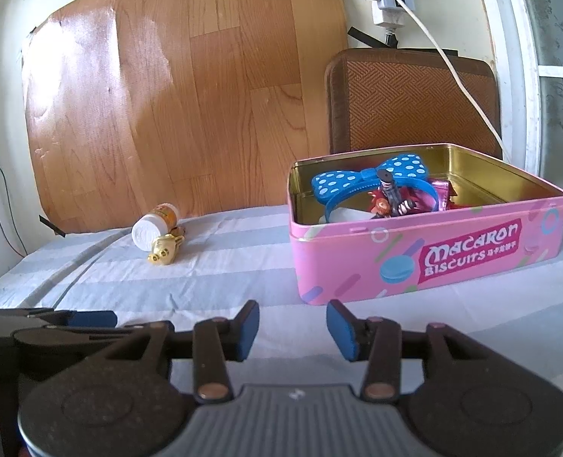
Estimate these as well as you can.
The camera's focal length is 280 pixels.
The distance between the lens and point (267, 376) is 0.16 m.
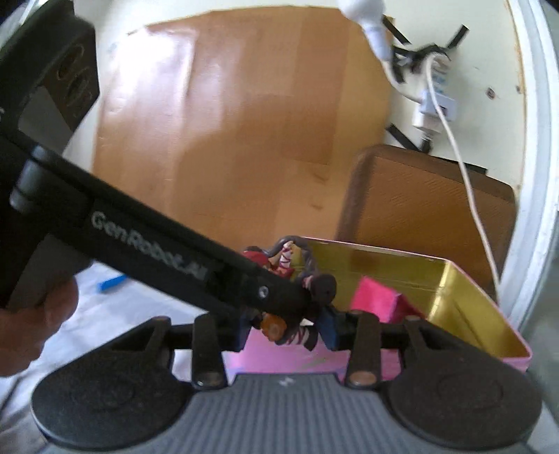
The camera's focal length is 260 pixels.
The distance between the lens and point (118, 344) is 0.07 m.
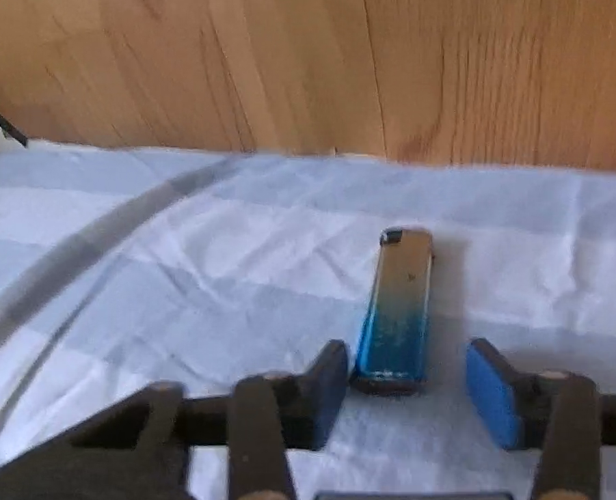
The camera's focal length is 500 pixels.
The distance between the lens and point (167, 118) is 0.33 m.
